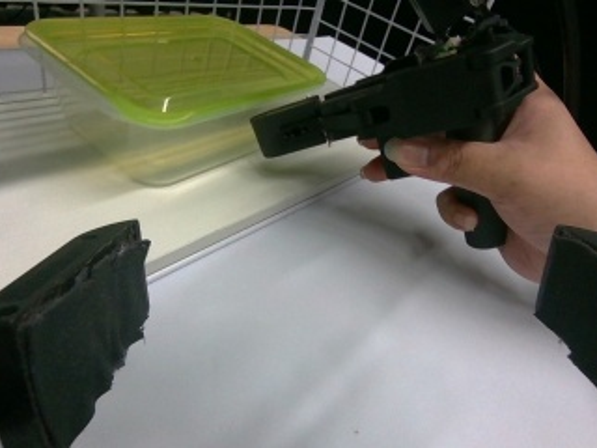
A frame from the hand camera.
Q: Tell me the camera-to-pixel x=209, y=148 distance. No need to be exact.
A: approximately 9 inches
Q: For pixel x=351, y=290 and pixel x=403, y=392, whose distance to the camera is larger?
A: pixel x=351, y=290
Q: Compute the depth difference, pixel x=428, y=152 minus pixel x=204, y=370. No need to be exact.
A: approximately 1 inch
